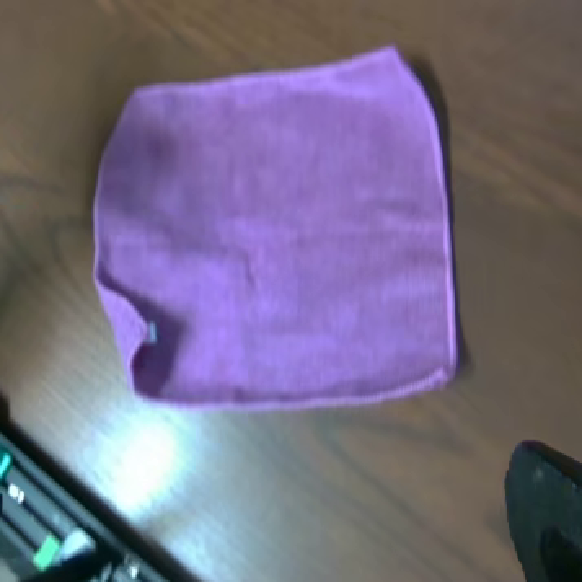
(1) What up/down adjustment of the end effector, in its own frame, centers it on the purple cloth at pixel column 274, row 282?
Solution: 10.3 centimetres down.
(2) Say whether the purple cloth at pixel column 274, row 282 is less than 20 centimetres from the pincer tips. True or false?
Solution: False.
